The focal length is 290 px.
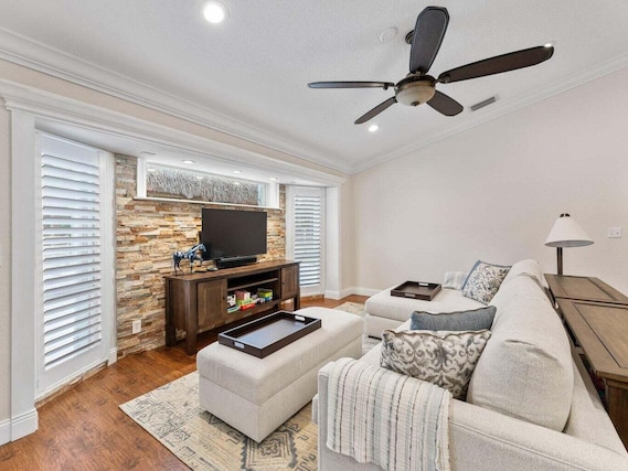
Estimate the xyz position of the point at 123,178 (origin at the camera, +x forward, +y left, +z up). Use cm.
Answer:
(285, 190, 57)

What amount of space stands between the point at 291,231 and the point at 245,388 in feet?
11.3

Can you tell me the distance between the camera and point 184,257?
3.19 metres

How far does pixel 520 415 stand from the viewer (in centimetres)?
98

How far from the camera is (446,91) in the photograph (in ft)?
11.0

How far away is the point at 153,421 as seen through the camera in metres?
1.91

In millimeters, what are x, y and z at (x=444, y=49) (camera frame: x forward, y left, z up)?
(2640, -1192, 1709)

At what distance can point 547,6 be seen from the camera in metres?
2.36

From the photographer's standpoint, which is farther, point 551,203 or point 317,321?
point 551,203

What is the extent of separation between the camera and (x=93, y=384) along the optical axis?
239cm

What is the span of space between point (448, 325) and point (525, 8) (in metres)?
2.66

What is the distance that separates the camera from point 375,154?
16.6 feet

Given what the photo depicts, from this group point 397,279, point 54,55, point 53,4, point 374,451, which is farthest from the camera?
point 397,279

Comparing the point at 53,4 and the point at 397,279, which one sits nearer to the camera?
the point at 53,4

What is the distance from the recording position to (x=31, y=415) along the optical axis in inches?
72.2

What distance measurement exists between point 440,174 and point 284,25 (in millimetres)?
3434

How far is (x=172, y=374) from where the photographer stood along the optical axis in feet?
8.39

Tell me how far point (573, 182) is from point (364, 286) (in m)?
3.38

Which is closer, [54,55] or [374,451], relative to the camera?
[374,451]

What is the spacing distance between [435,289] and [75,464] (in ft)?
11.2

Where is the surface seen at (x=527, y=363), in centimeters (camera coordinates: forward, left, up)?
(96, -71, -42)

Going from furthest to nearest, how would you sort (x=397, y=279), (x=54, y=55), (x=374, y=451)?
(x=397, y=279) > (x=54, y=55) > (x=374, y=451)

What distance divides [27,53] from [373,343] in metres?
3.69
